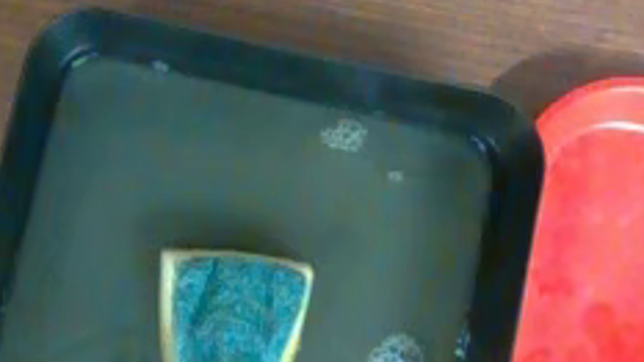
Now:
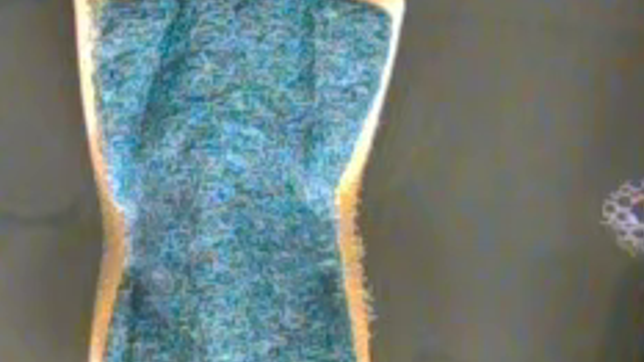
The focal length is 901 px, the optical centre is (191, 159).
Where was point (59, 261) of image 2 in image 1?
out of view
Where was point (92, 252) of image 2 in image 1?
out of view
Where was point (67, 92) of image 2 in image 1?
[149, 310]
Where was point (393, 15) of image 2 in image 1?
[307, 276]
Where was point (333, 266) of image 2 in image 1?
out of view
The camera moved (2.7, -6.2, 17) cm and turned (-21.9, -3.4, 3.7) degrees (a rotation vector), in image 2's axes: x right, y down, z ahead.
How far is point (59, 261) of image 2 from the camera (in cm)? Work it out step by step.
Match in image 1: out of view, so can't triangulate
Estimated depth ≈ 17.7 cm
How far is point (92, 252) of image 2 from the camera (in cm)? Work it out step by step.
Match in image 1: out of view, so can't triangulate
Estimated depth ≈ 17.7 cm
